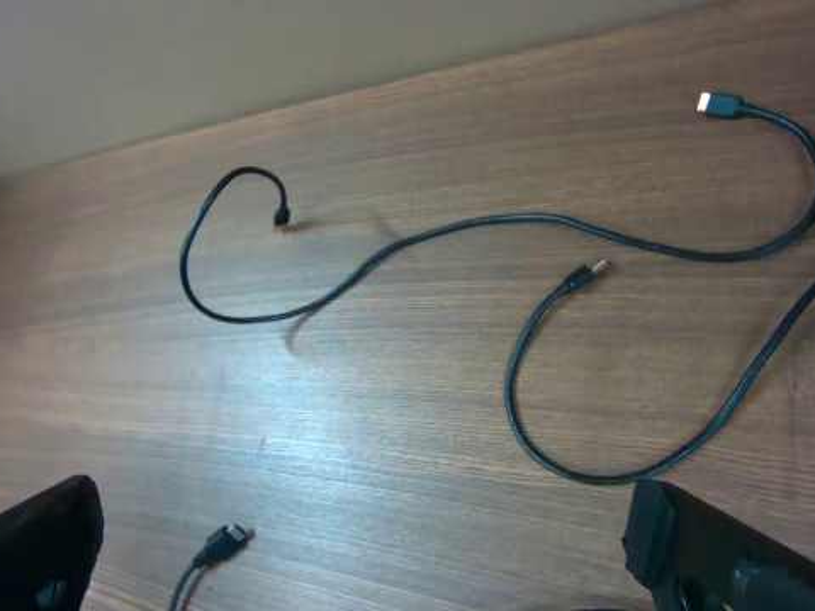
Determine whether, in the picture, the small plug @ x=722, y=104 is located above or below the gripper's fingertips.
The small plug @ x=722, y=104 appears above the gripper's fingertips in the picture.
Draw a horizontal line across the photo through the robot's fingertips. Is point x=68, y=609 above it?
No.
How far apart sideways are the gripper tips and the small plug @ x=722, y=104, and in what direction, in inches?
Roughly 10 in right.
